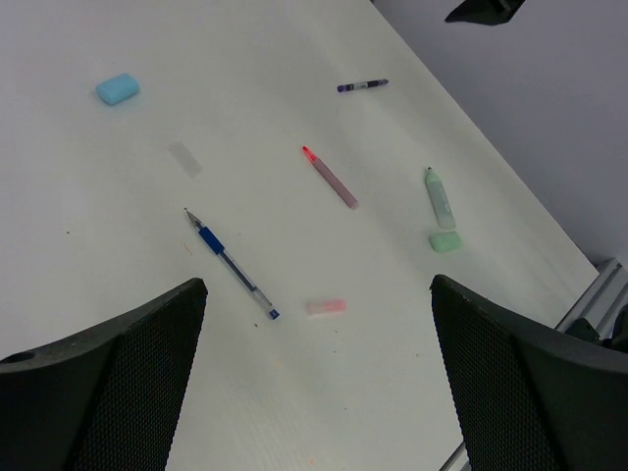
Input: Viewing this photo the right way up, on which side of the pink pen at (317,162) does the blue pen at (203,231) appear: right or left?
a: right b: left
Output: b
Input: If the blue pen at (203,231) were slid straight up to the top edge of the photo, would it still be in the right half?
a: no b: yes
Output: a
